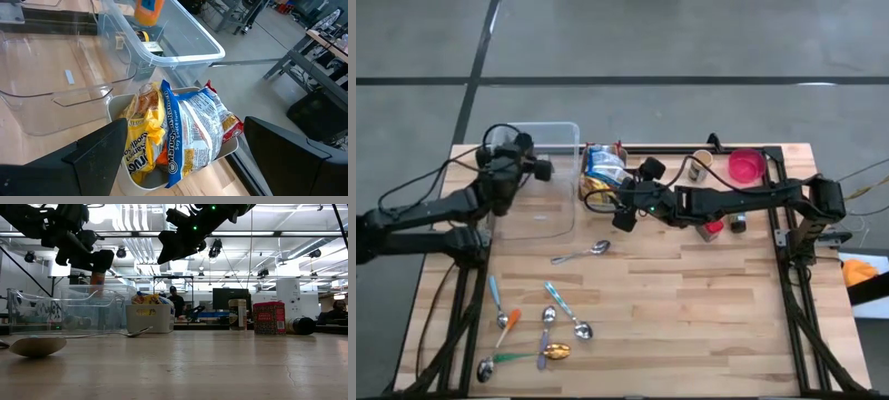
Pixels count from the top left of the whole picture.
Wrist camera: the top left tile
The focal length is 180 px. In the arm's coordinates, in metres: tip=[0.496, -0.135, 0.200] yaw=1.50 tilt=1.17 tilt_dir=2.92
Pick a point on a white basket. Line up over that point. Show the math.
White basket: pixel (122, 106)
Going straight down, the gripper lands at: (144, 188)
Error right in the image ~ -0.044 m
Error up in the image ~ 0.112 m
Image right, in the arm's axes = (cos(yaw), sin(yaw)) = (cos(1.50), sin(1.50)) = (0.071, 0.997)
Image up, in the arm's axes = (-sin(yaw), cos(yaw)) = (-0.997, 0.071)
Move = error right * image right + error up * image up = -0.044 * (0.071, 0.997) + 0.112 * (-0.997, 0.071) = (-0.115, -0.036) m
New position = tip + move = (0.496, -0.135) + (-0.115, -0.036) = (0.381, -0.171) m
Distance to move = sqrt((-0.115)**2 + (-0.036)**2) = 0.121 m
Lined up already (within 0.02 m)? 0.121 >= 0.02, so no
